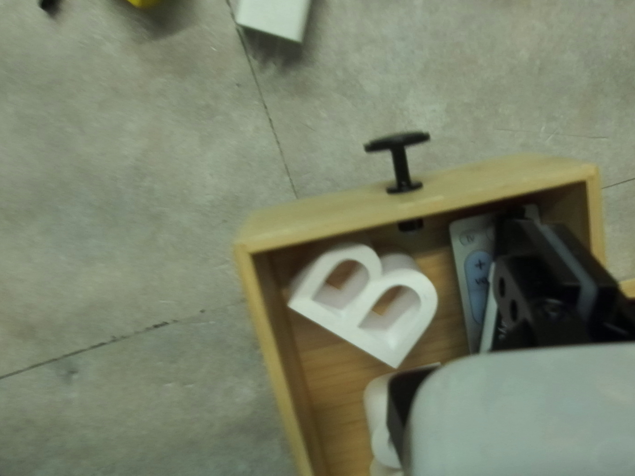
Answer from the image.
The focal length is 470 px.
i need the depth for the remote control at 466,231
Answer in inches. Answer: 9.3 in.
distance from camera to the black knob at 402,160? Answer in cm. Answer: 21.2 cm.
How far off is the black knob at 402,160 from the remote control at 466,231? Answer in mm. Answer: 55 mm.
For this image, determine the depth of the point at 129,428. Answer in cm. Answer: 39.0 cm.
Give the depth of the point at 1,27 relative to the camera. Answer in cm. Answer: 29.5 cm.
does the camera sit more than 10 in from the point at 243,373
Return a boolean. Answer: True
